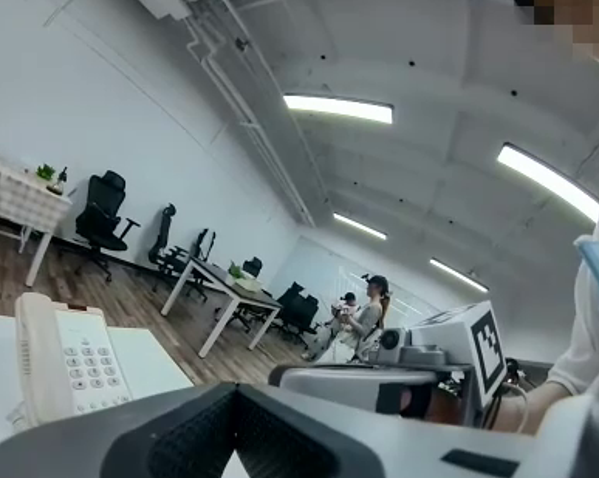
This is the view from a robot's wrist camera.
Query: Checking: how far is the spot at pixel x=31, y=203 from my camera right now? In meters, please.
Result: Approx. 0.89 metres.
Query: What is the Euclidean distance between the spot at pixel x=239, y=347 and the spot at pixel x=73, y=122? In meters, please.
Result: Approx. 3.36 metres.
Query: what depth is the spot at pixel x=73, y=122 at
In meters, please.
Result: Approx. 1.66 metres.
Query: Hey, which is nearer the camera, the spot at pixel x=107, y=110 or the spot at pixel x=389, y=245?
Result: The spot at pixel x=107, y=110.
